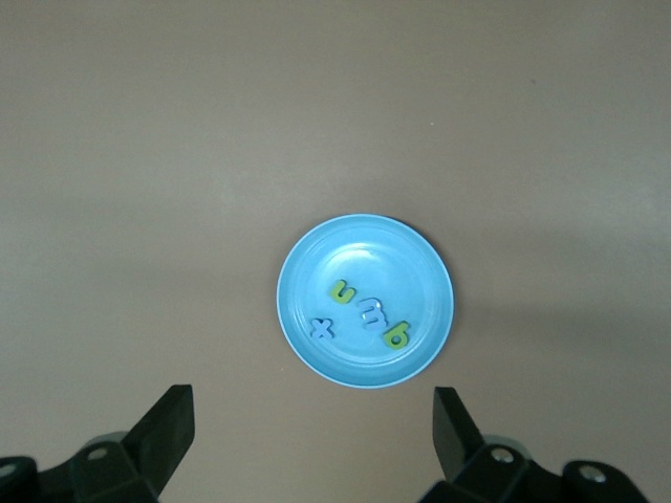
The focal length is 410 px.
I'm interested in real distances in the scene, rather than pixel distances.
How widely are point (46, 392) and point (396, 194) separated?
0.57m

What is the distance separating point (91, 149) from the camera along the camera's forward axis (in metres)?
0.53

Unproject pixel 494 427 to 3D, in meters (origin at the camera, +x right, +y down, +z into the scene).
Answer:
(0.180, 0.198, 0.467)

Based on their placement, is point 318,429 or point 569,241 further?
point 318,429

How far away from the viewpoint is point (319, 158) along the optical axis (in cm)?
47.3

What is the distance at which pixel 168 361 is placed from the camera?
1.764 feet

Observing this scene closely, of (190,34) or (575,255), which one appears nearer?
(575,255)

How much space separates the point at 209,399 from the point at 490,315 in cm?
37.0

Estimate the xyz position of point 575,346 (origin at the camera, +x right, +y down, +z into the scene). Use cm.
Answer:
(25.9, 9.9, 44.2)

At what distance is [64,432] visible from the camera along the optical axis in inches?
22.91

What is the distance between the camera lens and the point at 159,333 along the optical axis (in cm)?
53.6

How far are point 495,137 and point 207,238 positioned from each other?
0.36 meters

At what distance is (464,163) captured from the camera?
444 mm

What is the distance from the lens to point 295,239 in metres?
0.49

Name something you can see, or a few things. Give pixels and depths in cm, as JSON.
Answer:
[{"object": "blue plate", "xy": [420, 272], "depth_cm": 45.7}]

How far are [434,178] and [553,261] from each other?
15.6 centimetres

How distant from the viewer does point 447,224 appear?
45.4 cm

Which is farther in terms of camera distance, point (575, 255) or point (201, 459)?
point (201, 459)
